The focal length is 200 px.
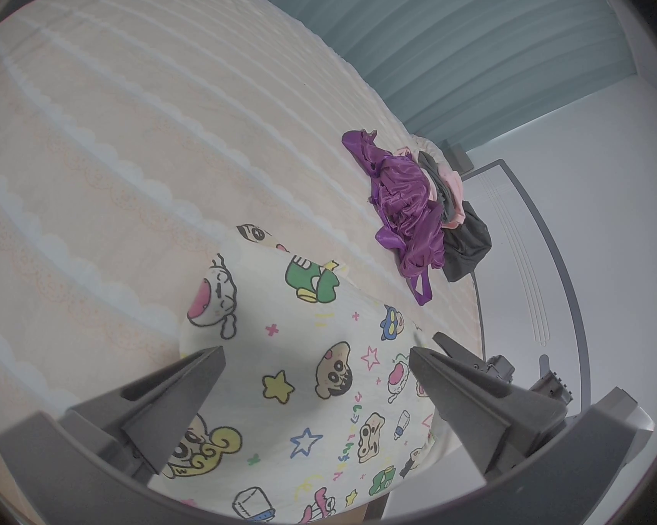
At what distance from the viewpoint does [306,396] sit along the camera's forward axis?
0.114 m

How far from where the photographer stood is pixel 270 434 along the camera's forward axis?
86mm

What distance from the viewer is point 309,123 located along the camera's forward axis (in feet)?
0.899

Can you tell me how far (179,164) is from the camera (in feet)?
0.413

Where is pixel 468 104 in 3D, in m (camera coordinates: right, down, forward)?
(0.998, -1.088, 0.986)

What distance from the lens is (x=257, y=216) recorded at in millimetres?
169

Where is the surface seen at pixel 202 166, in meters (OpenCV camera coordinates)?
(-0.108, -0.082, 0.140)

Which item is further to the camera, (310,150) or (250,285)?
(310,150)

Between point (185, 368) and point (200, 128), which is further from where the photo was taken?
point (200, 128)

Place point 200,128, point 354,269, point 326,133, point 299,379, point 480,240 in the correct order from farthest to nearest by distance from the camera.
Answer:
point 480,240
point 326,133
point 354,269
point 200,128
point 299,379

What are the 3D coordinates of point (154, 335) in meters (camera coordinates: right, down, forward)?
(-0.104, 0.046, 0.091)

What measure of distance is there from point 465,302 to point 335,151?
71.6 centimetres

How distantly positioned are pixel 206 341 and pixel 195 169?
13.6 cm

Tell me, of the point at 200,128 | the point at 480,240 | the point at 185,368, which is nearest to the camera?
the point at 185,368

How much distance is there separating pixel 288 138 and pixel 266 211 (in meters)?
0.125

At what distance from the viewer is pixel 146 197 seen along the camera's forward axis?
0.342 ft

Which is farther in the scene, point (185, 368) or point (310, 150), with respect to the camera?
point (310, 150)

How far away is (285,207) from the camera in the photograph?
194 mm

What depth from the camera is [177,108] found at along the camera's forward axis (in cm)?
12.9

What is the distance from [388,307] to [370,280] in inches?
2.14

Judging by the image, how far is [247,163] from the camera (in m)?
0.175

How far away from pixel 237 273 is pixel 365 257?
18.6cm
